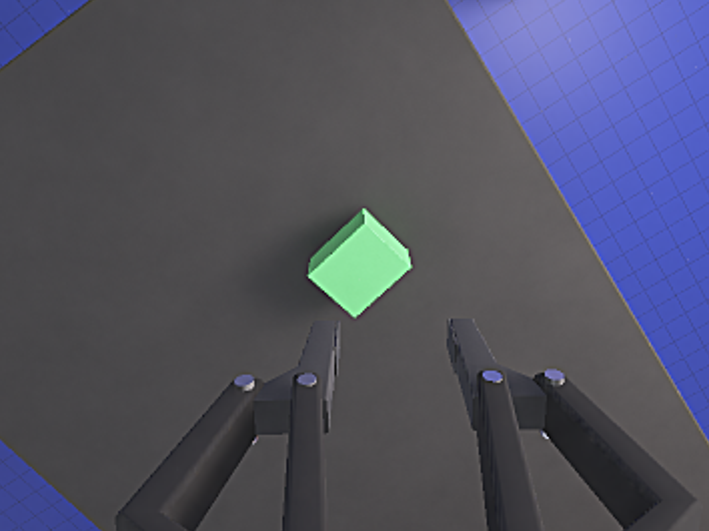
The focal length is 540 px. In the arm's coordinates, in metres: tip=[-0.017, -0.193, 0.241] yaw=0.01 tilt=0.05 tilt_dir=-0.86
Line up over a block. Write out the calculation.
Block: pixel (359, 263)
Where the gripper would land: (369, 155)
Gap right in the image ≈ -0.009 m
Gap up in the image ≈ -0.072 m
Image right, in the arm's axes = (cos(yaw), sin(yaw)) = (cos(0.01), sin(0.01)) = (1.000, 0.010)
Image up, in the arm's axes = (-sin(yaw), cos(yaw)) = (-0.010, 1.000)
Move = gap right × image right + gap up × image up = -0.009 × (1.000, 0.010) + (-0.072) × (-0.010, 1.000) = (-0.008, -0.072) m
Goal = tip + move = (-0.017, -0.193) + (-0.008, -0.072) = (-0.025, -0.265) m
Distance to move = √((-0.008)² + (-0.072)²) = 0.072 m
Lined up already (within 0.02 m)? 0.072 ≥ 0.02, so no
